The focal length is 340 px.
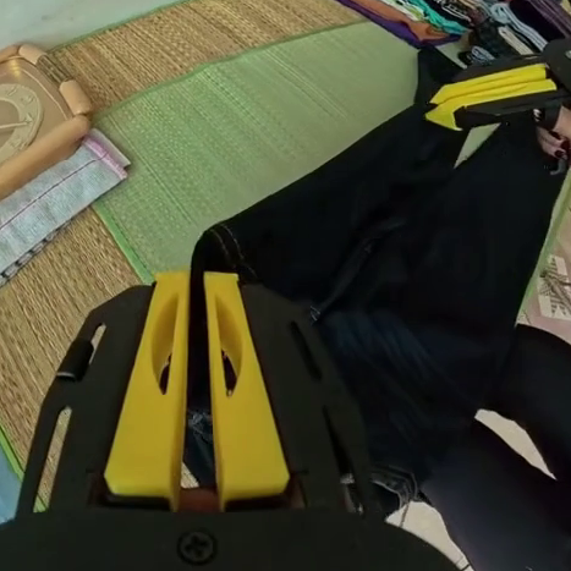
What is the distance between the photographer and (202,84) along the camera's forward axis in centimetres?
67.6

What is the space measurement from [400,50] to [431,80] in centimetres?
16.3

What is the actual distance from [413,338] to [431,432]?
0.148m

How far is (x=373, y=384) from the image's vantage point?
497 millimetres

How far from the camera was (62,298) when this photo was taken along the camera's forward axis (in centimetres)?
45.0

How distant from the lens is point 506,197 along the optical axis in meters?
0.772

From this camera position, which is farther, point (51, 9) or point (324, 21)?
point (324, 21)

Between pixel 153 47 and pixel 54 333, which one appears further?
pixel 153 47

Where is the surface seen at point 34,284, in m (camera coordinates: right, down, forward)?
(-0.387, -0.003, 0.443)

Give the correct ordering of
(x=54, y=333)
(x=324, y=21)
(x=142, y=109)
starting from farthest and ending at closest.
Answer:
(x=324, y=21)
(x=142, y=109)
(x=54, y=333)

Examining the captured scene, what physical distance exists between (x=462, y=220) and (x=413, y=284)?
0.772 ft

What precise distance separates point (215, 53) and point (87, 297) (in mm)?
666

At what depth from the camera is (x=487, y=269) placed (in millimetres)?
662

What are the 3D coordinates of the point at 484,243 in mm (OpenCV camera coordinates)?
(428, -86, 686)

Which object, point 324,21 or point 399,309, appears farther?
point 324,21

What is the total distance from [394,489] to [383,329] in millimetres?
237

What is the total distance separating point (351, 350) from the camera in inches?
19.91

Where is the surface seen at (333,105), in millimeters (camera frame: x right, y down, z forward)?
(128, -415, 757)

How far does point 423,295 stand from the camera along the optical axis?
22.67 inches

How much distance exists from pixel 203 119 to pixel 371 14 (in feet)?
2.740

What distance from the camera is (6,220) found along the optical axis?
1.430ft

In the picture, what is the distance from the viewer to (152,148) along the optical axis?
22.98 inches

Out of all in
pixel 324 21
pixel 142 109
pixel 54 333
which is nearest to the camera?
pixel 54 333
